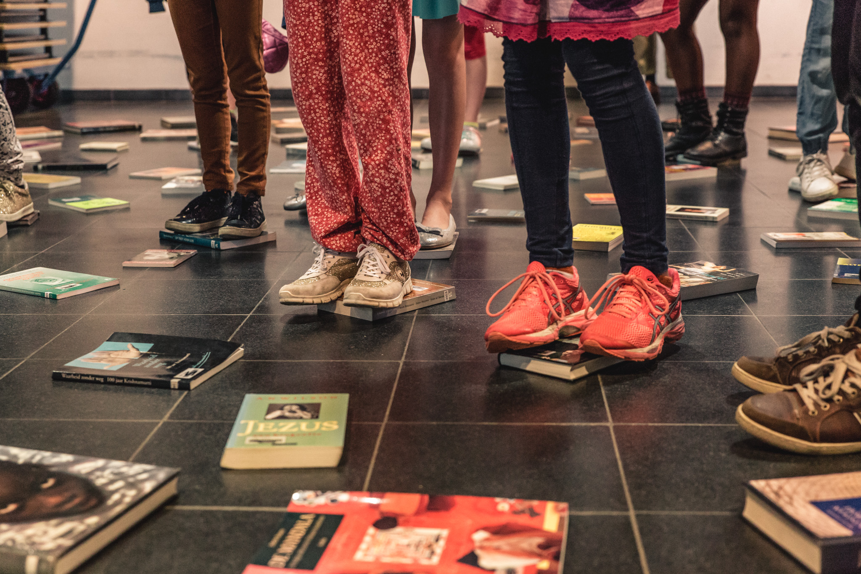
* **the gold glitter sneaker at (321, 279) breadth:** 0.1 m
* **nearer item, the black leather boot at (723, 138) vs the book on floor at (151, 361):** the book on floor
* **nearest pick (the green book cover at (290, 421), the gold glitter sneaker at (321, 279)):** the green book cover
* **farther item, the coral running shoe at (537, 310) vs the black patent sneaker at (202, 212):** the black patent sneaker
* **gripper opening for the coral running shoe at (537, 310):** 0.1 m
